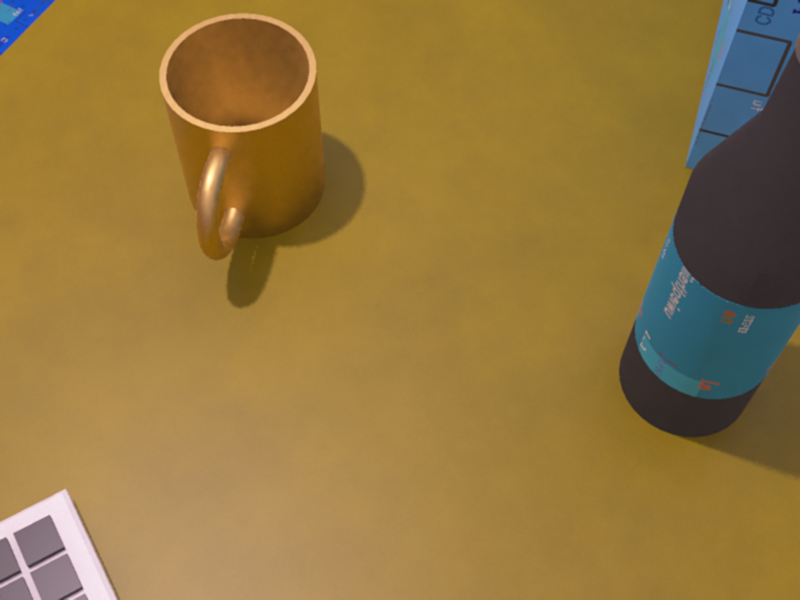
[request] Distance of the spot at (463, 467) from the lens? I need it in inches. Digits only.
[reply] 19.5
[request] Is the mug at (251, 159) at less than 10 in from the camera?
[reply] no
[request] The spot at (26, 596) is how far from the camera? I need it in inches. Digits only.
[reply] 17.6
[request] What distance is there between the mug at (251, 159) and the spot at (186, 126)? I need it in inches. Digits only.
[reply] 1.2
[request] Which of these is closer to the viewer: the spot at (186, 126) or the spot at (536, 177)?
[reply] spot at (186, 126)
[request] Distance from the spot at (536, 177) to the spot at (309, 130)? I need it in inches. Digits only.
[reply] 5.1
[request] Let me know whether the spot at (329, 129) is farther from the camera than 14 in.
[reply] yes
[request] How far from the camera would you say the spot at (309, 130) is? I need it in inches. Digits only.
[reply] 20.2
